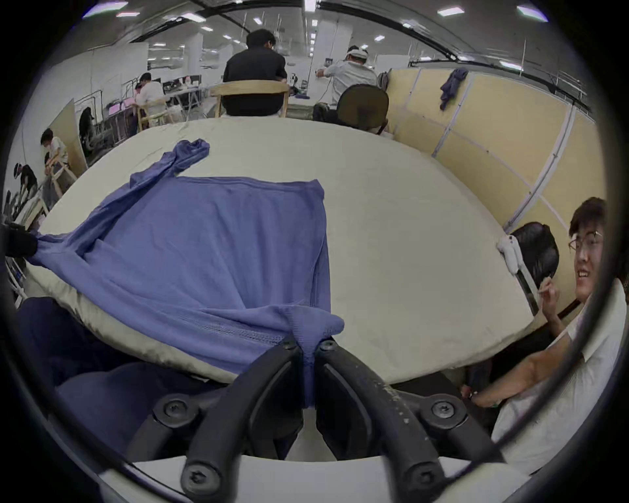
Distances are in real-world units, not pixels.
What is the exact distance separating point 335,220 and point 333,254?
0.080 meters

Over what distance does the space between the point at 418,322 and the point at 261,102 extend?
1.431 m

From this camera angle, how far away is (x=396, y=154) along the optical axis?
0.734 metres

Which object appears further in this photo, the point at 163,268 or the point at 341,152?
the point at 341,152

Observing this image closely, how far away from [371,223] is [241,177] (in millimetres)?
289

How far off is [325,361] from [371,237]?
0.269 metres

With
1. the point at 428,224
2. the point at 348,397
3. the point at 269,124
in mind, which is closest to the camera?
the point at 348,397

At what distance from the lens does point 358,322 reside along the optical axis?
21.5 cm

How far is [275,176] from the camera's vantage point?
1.305 ft

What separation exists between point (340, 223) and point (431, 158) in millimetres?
1070

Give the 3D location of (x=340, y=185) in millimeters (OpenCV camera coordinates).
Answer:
(60, -154, 413)

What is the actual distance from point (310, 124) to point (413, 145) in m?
1.442

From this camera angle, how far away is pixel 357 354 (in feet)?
0.621

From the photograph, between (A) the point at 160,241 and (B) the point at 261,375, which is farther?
(A) the point at 160,241

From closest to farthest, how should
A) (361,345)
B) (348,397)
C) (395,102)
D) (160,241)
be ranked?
(348,397), (361,345), (160,241), (395,102)

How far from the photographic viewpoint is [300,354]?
8.6cm

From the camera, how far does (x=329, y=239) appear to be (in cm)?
29.4

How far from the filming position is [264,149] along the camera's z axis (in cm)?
50.0

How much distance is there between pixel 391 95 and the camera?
1.975 meters

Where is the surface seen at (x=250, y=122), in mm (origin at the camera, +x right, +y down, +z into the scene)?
(-317, -632, 734)

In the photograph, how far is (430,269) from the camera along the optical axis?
0.293 meters

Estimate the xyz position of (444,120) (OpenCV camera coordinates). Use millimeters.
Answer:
(1178, -1190, 1127)
